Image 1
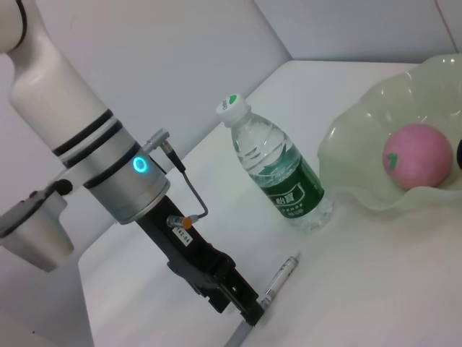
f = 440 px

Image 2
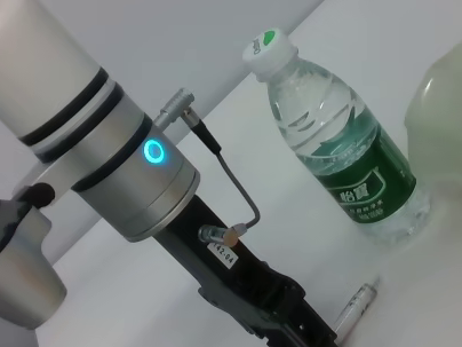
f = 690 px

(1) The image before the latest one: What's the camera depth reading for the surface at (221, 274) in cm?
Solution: 39.9
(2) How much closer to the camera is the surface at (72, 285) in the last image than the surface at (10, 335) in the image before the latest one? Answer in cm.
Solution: 21.4
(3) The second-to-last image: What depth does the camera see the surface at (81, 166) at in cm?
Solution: 35.3
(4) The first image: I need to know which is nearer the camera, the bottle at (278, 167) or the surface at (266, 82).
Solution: bottle at (278, 167)
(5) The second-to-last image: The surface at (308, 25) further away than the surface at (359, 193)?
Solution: yes
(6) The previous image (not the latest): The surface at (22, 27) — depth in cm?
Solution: 32.2
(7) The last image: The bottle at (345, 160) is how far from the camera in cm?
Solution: 45.5
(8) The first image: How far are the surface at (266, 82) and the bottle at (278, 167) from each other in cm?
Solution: 49.2
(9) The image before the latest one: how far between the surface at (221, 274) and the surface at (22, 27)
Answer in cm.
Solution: 25.6
